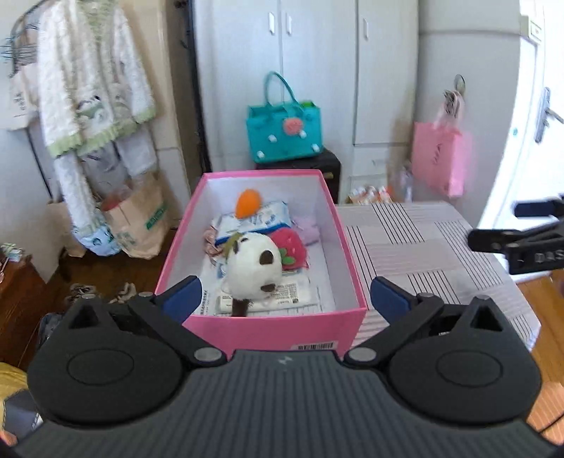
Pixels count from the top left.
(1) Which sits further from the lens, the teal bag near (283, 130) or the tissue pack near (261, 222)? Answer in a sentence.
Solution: Of the pair the tissue pack near (261, 222) and the teal bag near (283, 130), the one farther out is the teal bag.
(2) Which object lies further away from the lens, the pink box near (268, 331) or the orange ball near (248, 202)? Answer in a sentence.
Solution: Of the two, the pink box near (268, 331) and the orange ball near (248, 202), the farther is the orange ball.
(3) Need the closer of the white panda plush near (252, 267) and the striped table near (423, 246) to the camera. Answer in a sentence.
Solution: For the white panda plush near (252, 267) versus the striped table near (423, 246), closer to the camera is the white panda plush.
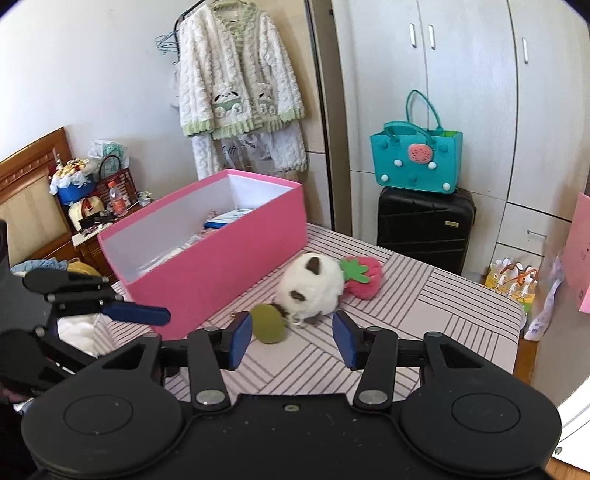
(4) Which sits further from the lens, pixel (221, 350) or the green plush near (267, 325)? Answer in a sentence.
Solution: Of the pair the green plush near (267, 325) and pixel (221, 350), the one farther out is the green plush near (267, 325).
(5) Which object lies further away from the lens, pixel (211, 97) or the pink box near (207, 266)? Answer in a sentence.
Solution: Of the two, pixel (211, 97) and the pink box near (207, 266), the farther is pixel (211, 97).
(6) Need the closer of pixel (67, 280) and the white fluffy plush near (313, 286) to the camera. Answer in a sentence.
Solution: For pixel (67, 280) versus the white fluffy plush near (313, 286), closer to the camera is pixel (67, 280).
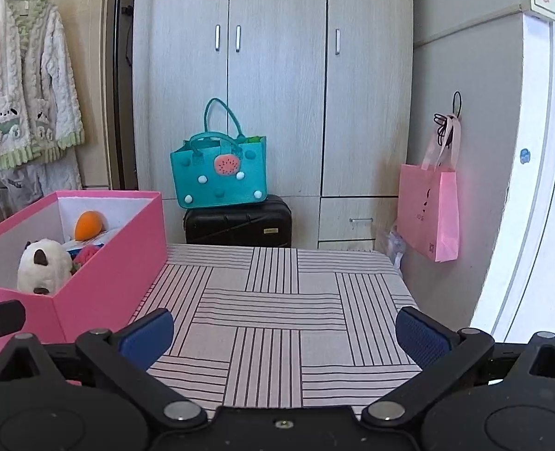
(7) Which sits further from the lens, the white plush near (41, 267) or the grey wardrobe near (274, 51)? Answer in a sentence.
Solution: Of the pair the grey wardrobe near (274, 51) and the white plush near (41, 267), the one farther out is the grey wardrobe.
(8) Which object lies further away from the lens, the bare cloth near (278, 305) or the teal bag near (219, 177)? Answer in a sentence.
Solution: Of the two, the bare cloth near (278, 305) and the teal bag near (219, 177), the farther is the teal bag.
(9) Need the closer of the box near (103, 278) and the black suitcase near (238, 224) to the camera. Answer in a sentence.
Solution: For the box near (103, 278) versus the black suitcase near (238, 224), closer to the camera is the box.
